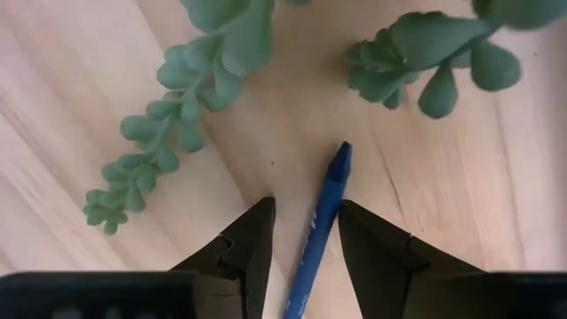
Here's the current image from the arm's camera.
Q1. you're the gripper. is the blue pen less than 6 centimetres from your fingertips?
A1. yes

